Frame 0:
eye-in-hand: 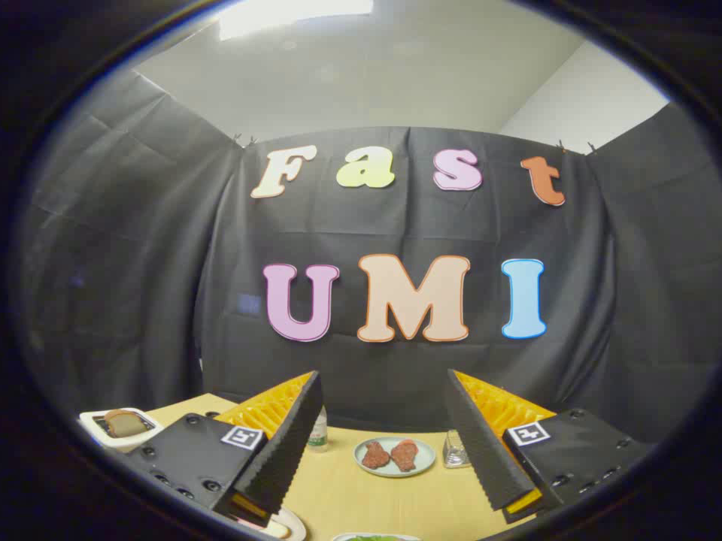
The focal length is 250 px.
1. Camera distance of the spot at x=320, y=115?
Around 173.1 centimetres.
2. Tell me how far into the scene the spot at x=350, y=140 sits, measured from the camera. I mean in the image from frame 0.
Close to 93.5 centimetres.
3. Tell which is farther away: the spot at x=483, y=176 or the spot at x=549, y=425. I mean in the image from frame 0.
The farther one is the spot at x=483, y=176.
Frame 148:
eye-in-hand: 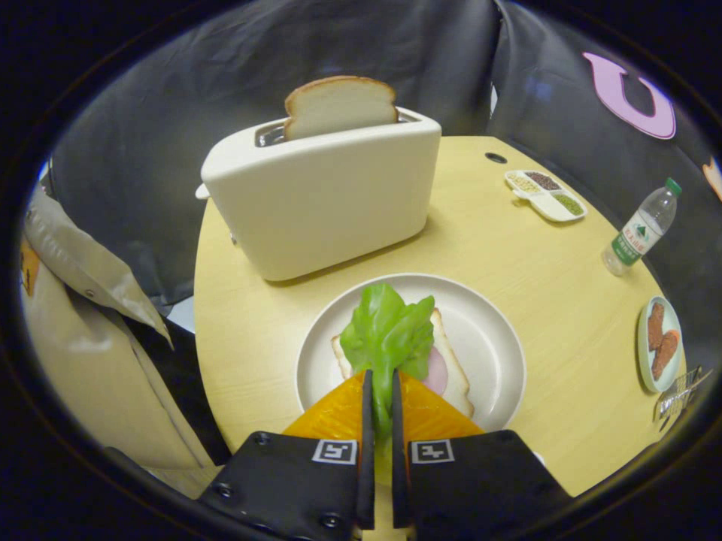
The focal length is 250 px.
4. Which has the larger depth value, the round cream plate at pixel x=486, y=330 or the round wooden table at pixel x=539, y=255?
The round wooden table lies farther out.
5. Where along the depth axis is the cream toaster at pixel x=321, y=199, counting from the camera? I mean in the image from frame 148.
It's about 19.8 centimetres away.
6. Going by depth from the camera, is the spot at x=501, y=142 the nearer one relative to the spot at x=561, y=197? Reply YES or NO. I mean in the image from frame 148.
NO.
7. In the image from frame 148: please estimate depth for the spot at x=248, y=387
Somewhere near 21.0 centimetres.
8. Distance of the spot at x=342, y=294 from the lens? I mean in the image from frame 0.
Close to 79.1 centimetres.
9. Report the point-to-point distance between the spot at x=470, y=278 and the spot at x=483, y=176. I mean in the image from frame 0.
My estimate is 45.2 centimetres.
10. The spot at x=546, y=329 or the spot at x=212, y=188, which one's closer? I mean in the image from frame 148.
That would be the spot at x=212, y=188.
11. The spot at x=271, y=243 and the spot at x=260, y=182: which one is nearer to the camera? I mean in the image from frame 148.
I'd say the spot at x=260, y=182.
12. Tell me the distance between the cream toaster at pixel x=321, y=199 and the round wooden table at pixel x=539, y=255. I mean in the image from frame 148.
Approximately 30.1 centimetres.
